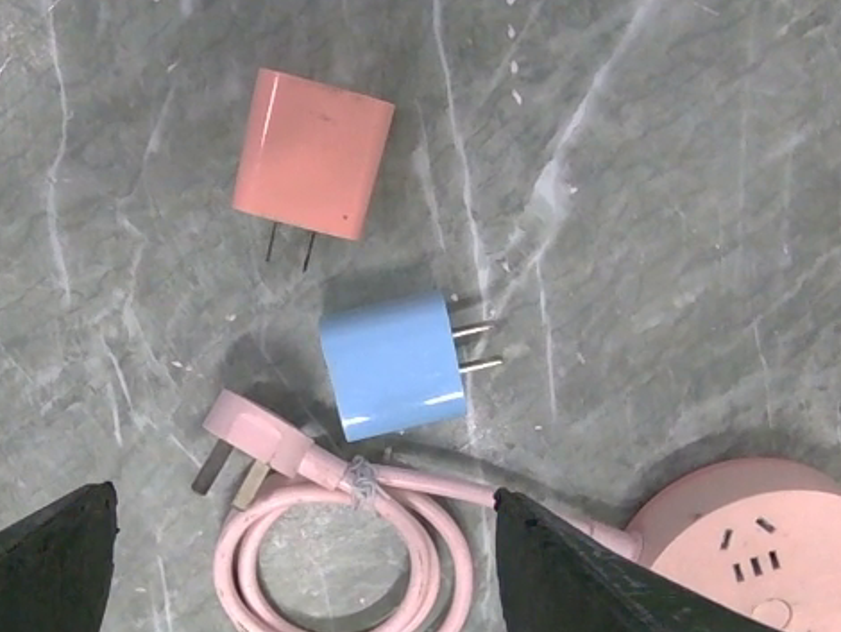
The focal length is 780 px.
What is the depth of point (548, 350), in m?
0.275
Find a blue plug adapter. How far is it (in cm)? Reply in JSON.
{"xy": [396, 371], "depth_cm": 25.0}
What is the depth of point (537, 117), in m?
0.250
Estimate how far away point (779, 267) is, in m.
0.263
